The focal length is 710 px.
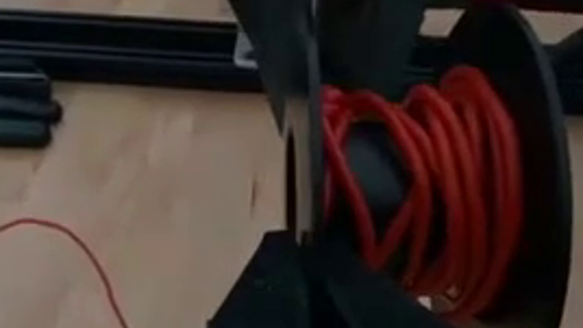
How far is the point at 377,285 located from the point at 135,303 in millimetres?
270

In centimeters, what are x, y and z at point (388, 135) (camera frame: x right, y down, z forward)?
(1.8, -0.5, 13.2)

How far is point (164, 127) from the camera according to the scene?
0.46 meters

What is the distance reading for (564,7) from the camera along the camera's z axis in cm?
23.1

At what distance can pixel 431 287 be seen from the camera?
0.13 m

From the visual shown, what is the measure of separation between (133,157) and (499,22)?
327 mm

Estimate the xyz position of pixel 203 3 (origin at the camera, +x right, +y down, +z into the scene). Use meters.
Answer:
(-0.079, -0.143, 0.621)

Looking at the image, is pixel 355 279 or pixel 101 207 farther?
pixel 101 207

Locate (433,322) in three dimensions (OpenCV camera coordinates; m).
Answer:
(0.015, 0.017, 0.078)

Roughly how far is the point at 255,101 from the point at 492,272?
38.0 centimetres

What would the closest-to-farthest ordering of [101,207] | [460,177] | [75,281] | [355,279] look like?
[355,279] → [460,177] → [75,281] → [101,207]

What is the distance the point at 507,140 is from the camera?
128 mm

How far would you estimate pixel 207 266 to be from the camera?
14.31 inches

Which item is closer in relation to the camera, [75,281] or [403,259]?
[403,259]

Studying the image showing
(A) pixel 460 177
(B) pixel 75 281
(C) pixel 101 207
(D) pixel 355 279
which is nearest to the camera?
(D) pixel 355 279

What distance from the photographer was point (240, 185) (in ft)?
1.38

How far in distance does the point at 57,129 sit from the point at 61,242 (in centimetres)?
10.9

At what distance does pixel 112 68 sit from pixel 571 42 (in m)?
0.33

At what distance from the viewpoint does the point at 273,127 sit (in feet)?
1.55

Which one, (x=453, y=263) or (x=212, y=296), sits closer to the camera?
(x=453, y=263)

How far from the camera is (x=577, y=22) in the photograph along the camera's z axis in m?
0.65

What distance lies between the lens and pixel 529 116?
0.13m

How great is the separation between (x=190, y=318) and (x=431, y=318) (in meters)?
0.27
